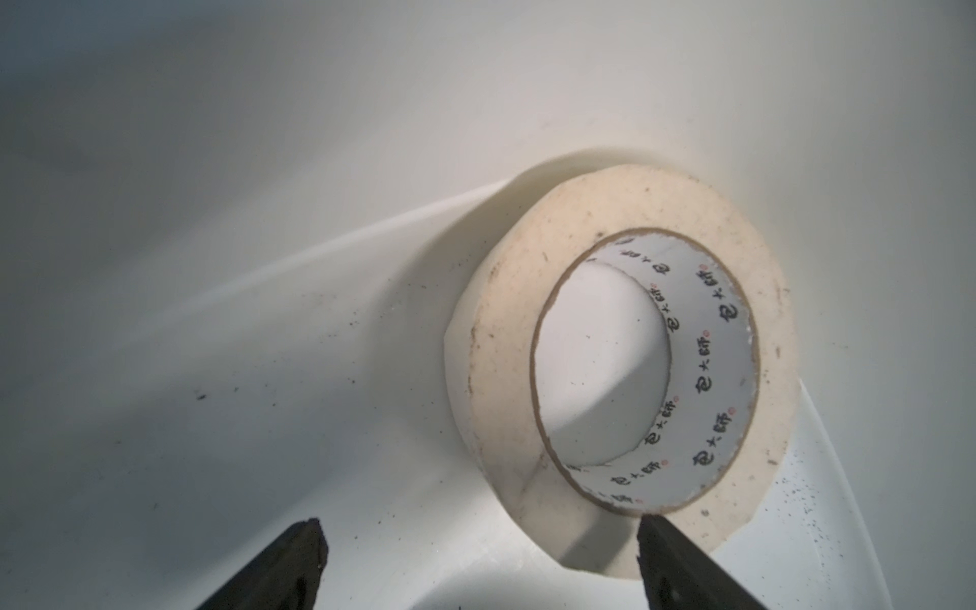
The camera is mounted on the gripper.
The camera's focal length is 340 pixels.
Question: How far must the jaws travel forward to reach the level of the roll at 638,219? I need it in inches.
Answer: About 1.8 in

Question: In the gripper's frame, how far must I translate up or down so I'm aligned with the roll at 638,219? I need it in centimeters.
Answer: Up: 6.6 cm

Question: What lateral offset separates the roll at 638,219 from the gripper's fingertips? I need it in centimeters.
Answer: Right: 4.8 cm

